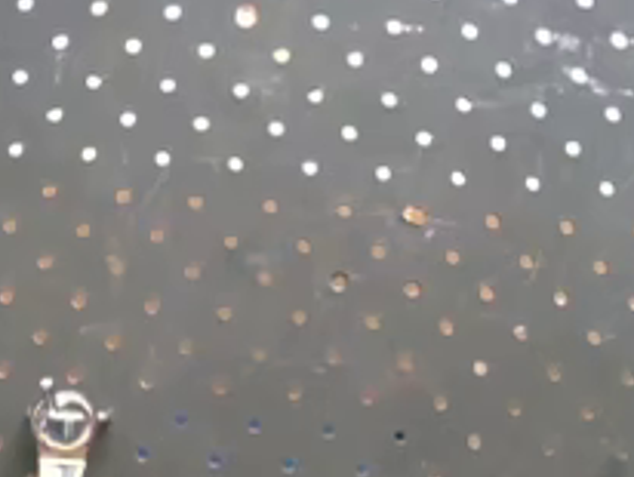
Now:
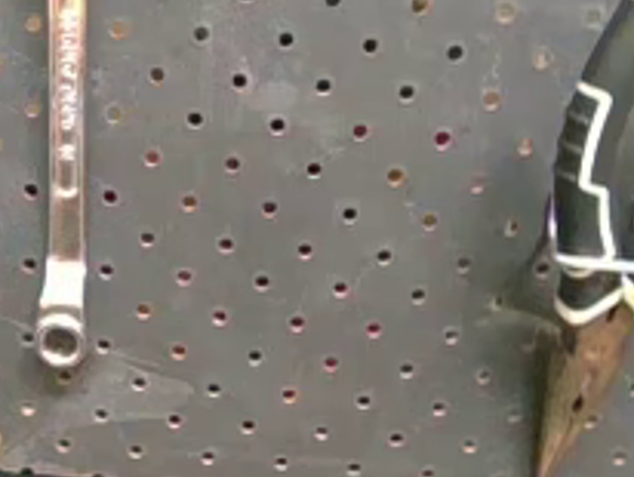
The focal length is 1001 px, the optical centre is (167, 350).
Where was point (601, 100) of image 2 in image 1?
out of view
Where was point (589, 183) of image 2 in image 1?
out of view
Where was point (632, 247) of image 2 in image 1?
out of view
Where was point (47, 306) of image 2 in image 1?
out of view
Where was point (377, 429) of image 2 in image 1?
out of view
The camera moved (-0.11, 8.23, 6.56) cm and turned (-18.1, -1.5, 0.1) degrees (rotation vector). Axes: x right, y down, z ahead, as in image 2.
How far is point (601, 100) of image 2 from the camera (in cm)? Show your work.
Same point in image 1: out of view, so can't triangulate
Estimated depth ≈ 25.7 cm
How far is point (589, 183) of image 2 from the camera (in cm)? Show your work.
Same point in image 1: out of view, so can't triangulate
Estimated depth ≈ 26.9 cm
